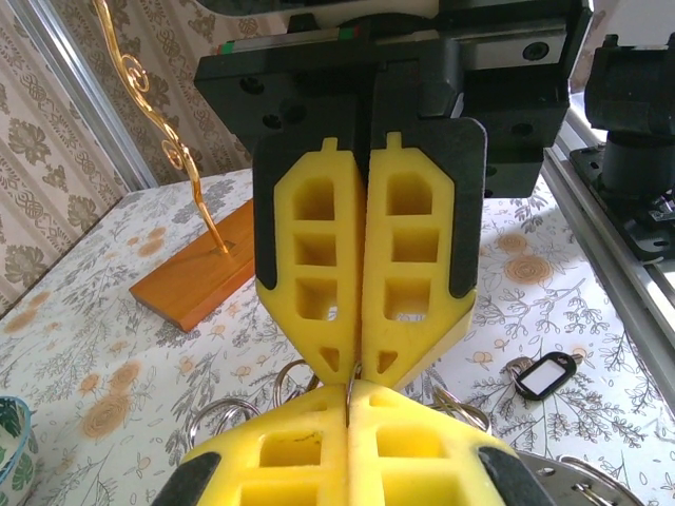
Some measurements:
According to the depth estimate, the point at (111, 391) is 38.4 centimetres from the camera.
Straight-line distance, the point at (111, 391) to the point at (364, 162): 39.0 centimetres.
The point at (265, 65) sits 10.5 centimetres from the camera.
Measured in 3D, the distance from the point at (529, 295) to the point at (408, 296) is 28.7 centimetres.
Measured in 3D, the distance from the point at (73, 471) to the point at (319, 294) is 34.6 centimetres.
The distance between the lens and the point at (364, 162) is 10.4 centimetres.
